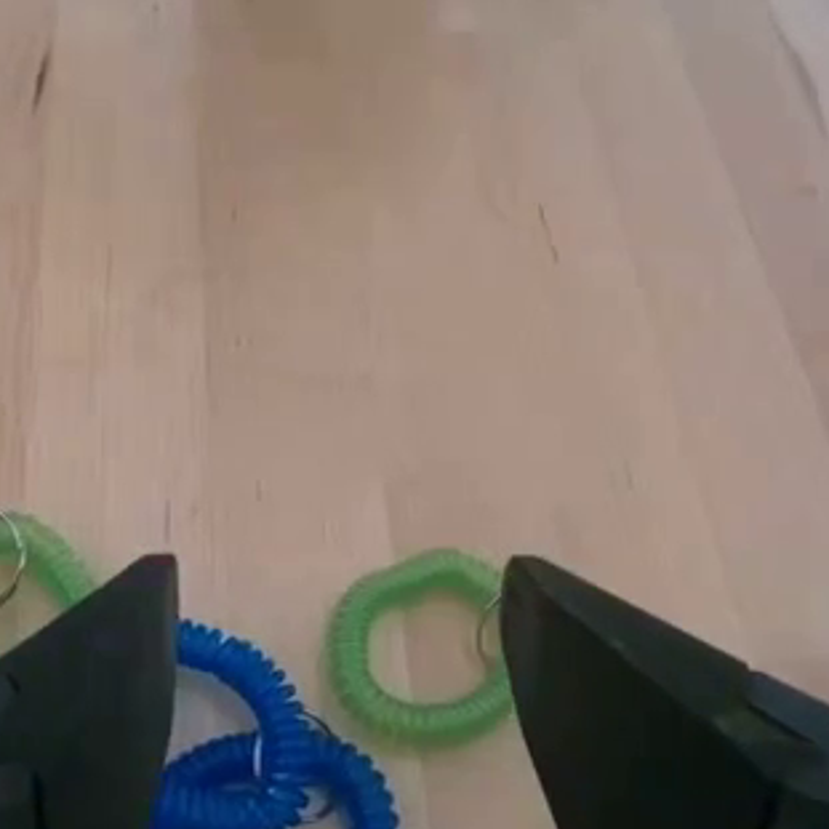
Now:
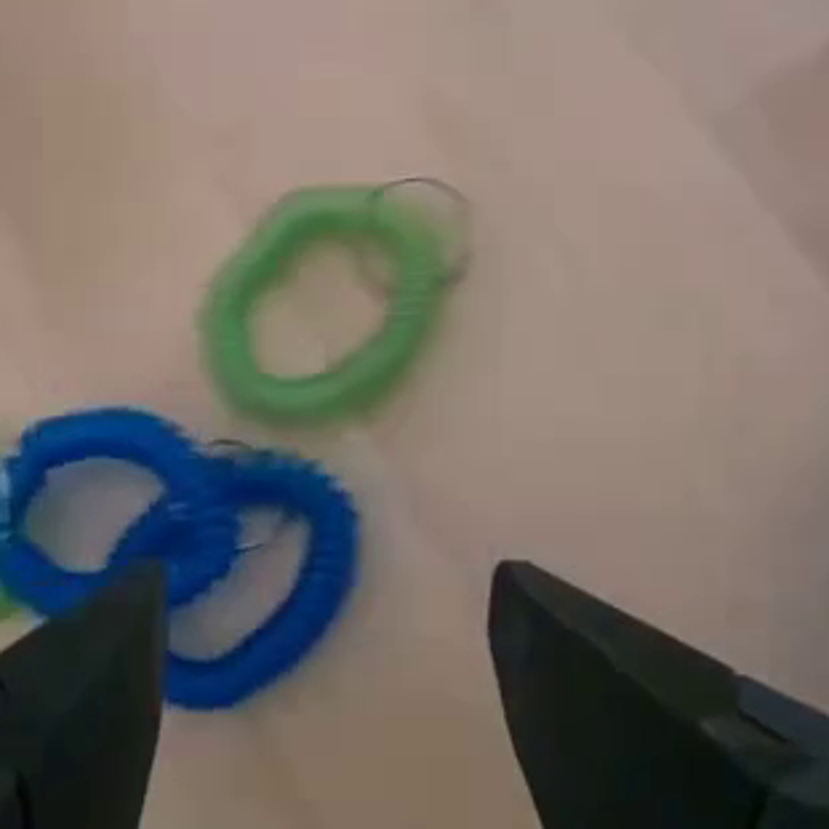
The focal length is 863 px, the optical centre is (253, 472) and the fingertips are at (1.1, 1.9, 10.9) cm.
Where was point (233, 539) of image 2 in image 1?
[297, 809]
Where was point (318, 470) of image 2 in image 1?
[382, 783]
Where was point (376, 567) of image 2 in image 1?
out of view
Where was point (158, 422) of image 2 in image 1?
[272, 669]
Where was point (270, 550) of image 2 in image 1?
out of view
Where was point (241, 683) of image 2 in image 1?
out of view
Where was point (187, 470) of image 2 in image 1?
[282, 718]
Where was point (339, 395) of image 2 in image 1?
[414, 731]
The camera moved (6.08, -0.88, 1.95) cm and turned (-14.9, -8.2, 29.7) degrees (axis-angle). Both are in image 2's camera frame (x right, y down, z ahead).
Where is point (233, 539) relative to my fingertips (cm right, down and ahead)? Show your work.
Match in image 1: (297, 809)
Lens distortion: small
With the camera's turn undone = (297, 809) rotated by (14.9, 8.2, -29.7) degrees = (514, 490)
Parallax in x = 514 - 233 = 281 px
Pixels from centre = 514 - 253 = 261 px
Depth = (focal length * move right - pixels from centre * move ahead) / parallax = (863 * 6.08 - 261 * 1.95) / 281 = (5247.04 - 508.95) / 281 = 4738.09 / 281 = 16.9 cm
Right of the camera = (x - centre x) * depth / focal length = (233 - 253) * 16.9 / 863 = -0.4 cm
Down from the camera = (y - centre y) * depth / focal length = (539 - 472) * 16.9 / 863 = 1.3 cm
Offset = (right, down, depth) - fingertips = (-0.4, 1.3, 16.9) - (1.1, 1.9, 10.9) = (-1.5, -0.6, 6.0) cm
Between the fingers? no
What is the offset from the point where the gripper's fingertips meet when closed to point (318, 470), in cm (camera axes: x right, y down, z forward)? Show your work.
Match in image 1: (382, 783)
Lens distortion: small
With the camera's turn undone = (382, 783) rotated by (14.9, 8.2, -29.7) degrees = (580, 429)
Parallax in x = 580 - 318 = 262 px
Pixels from centre = 580 - 253 = 327 px
Depth = (focal length * move right - pixels from centre * move ahead) / parallax = (863 * 6.08 - 327 * 1.95) / 262 = (5247.04 - 637.65) / 262 = 4609.39 / 262 = 17.6 cm
Right of the camera = (x - centre x) * depth / focal length = (318 - 253) * 17.6 / 863 = 1.3 cm
Down from the camera = (y - centre y) * depth / focal length = (470 - 472) * 17.6 / 863 = 0.0 cm
Offset = (right, down, depth) - fingertips = (1.3, 0.0, 17.6) - (1.1, 1.9, 10.9) = (0.2, -1.9, 6.7) cm
Between the fingers? no
